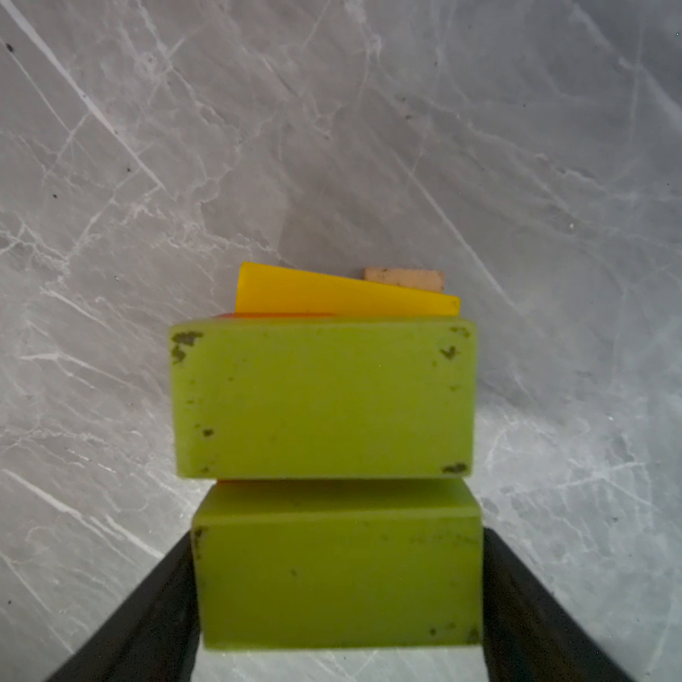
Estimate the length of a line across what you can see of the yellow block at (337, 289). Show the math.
Physical size: about 5.1 cm
Opposite edges: (237, 289), (428, 290)
Size in the image = sqrt((428 - 237)^2 + (290 - 289)^2) = 191 px
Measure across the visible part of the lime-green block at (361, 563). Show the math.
Physical size: about 5.9 cm
Opposite edges: (195, 566), (482, 561)
Size in the image = sqrt((482 - 195)^2 + (566 - 561)^2) = 287 px
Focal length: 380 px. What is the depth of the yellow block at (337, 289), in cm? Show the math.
Depth = focal length * physical size / size in the image = 380 * 5.1 / 191 = 10.1 cm
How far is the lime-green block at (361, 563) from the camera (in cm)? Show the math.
Depth = focal length * physical size / size in the image = 380 * 5.9 / 287 = 7.8 cm
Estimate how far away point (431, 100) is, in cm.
12.5
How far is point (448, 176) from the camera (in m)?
0.128
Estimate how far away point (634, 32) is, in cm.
12.2
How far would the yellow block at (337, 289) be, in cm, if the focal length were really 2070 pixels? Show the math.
Depth = focal length * physical size / size in the image = 2070 * 5.1 / 191 = 55.3 cm
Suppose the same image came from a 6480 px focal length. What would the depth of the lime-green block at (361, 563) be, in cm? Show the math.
Depth = focal length * physical size / size in the image = 6480 * 5.9 / 287 = 133.2 cm
